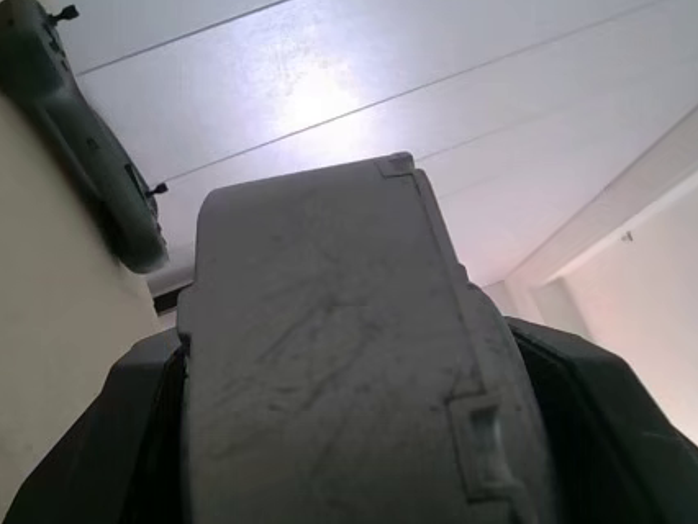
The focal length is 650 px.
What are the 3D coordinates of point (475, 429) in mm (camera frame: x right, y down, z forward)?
(13, 17, 67)

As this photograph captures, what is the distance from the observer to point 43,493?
0.06 meters

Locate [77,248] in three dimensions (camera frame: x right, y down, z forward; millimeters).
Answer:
(-174, -9, 397)

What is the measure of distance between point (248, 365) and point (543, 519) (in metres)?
0.04

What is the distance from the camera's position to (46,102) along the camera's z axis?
349mm

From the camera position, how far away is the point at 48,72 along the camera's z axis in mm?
334

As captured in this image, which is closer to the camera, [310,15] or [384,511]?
[384,511]

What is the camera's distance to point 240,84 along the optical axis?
0.93 metres

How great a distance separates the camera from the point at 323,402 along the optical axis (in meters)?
0.07

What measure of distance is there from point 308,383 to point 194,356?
0.01m

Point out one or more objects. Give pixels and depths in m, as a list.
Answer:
- scratched gray shell (346, 426): 0.068 m

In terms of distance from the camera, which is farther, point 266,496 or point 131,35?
point 131,35

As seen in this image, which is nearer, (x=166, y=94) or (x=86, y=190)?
(x=86, y=190)

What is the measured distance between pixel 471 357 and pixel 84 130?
0.38 meters

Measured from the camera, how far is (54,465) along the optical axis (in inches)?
2.54

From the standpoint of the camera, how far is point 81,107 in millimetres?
375

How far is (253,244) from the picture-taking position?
9.0 cm
